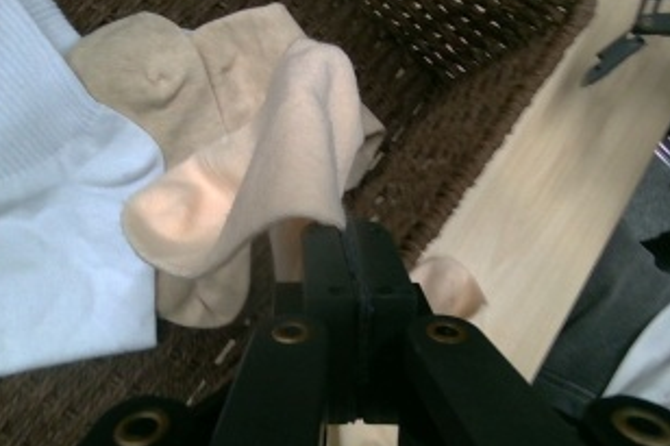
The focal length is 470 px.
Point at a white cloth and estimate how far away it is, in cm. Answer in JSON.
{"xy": [53, 157], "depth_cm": 22.8}
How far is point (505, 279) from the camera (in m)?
0.326
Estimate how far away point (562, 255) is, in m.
0.342
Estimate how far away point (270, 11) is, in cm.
25.4
